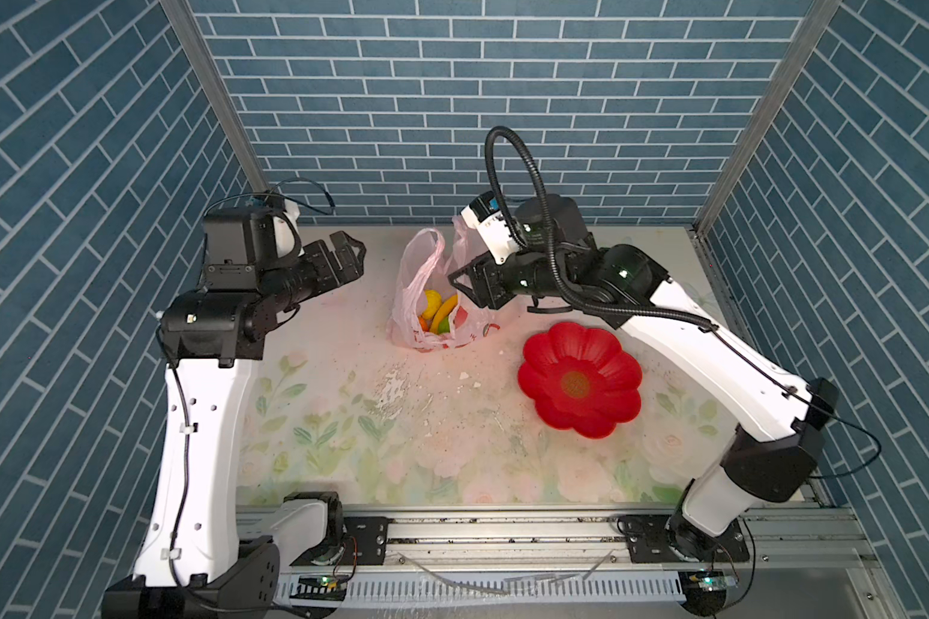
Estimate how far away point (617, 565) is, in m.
0.73
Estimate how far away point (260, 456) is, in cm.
85.1
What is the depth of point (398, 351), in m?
0.98
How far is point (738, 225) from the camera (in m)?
1.12
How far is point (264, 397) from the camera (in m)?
0.92
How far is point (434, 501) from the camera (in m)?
0.80
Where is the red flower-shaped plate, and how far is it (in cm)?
(580, 379), 94.7 cm
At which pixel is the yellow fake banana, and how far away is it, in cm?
(433, 309), 101.1 cm
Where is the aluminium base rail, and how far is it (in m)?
(588, 562), 0.744 m
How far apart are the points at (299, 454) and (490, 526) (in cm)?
38.3
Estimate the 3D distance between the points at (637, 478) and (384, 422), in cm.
49.3
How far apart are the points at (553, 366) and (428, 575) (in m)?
0.45
